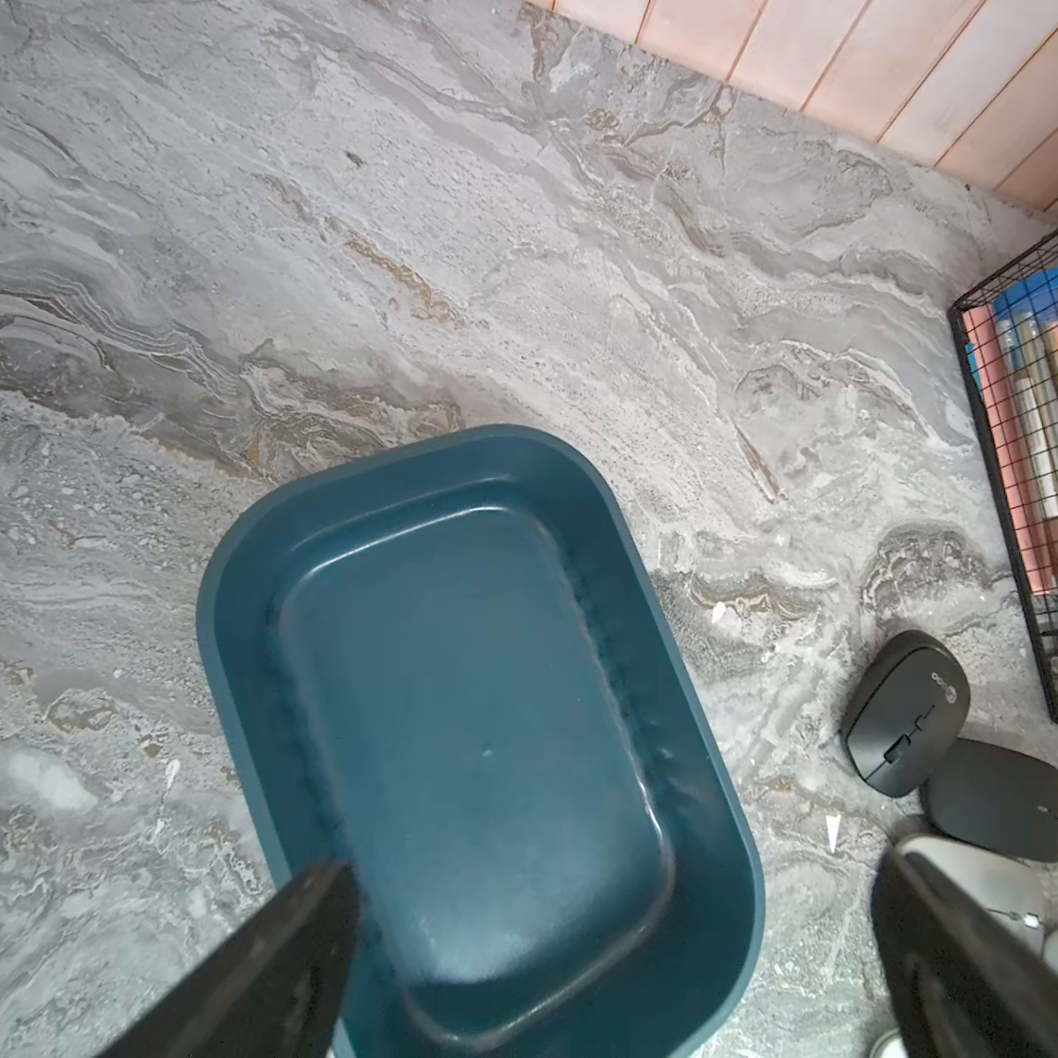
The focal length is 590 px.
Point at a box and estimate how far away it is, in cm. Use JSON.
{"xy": [471, 714], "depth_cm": 28.3}
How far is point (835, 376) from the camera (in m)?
0.409
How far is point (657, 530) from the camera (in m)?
0.340
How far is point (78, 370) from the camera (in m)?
0.265
